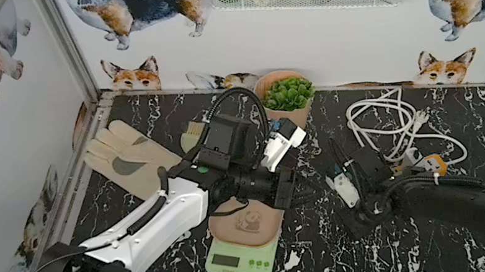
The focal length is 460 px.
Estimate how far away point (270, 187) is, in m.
0.752
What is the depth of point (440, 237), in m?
0.970
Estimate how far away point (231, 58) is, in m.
1.218
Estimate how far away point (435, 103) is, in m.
1.217
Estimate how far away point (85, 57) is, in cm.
118.0
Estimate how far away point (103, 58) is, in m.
1.195
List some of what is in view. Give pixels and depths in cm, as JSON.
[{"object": "green electronic scale", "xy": [224, 259], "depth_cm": 91.4}, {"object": "pink pot with green plant", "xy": [284, 93], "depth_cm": 104.4}, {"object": "white power strip cable", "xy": [387, 123], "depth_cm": 117.3}, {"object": "beige work glove", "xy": [123, 155], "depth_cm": 109.0}]
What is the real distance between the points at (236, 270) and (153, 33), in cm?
60.4
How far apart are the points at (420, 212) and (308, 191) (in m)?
0.217
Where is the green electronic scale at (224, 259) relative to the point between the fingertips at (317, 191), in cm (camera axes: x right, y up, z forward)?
-18.0, -14.8, 9.9
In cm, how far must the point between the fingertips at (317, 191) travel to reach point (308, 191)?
2.0
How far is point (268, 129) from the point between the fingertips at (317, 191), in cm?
14.4
